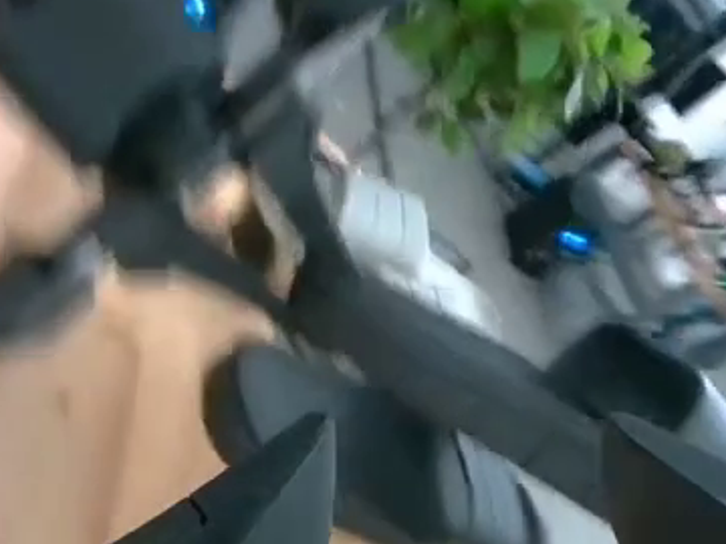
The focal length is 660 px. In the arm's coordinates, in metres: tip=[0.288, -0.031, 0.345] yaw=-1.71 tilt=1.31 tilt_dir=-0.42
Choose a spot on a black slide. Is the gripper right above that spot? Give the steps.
Black slide: pixel (432, 494)
Where the gripper would land: below the picture
Gap right in the picture ≈ 0.176 m
Gap up in the picture ≈ 0.153 m
Picture right, in the arm's axes = (cos(yaw), sin(yaw)) = (cos(-1.71), sin(-1.71)) = (-0.139, -0.990)
Picture up, in the arm's axes = (-sin(yaw), cos(yaw)) = (0.990, -0.139)
Move = gap right × picture right + gap up × picture up = 0.176 × (-0.139, -0.990) + 0.153 × (0.990, -0.139) = (0.127, -0.196) m
Goal = tip + move = (0.288, -0.031) + (0.127, -0.196) = (0.415, -0.227) m
Distance to move = √(0.127² + (-0.196)²) = 0.234 m
Lined up (within 0.02 m)? 0.234 ≥ 0.02, so no
